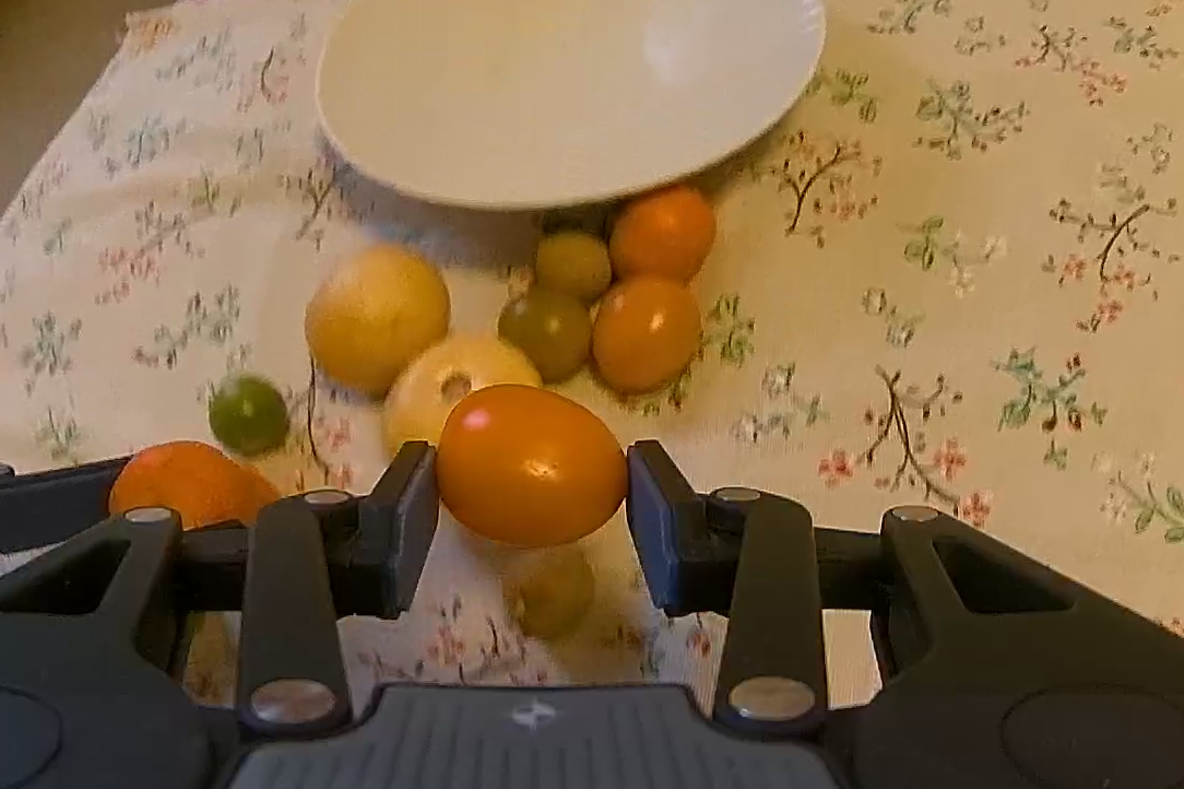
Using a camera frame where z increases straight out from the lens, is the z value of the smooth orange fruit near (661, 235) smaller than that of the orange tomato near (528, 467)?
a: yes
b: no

b: no

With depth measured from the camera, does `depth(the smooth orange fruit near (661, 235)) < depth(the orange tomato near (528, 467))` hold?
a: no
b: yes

a: no

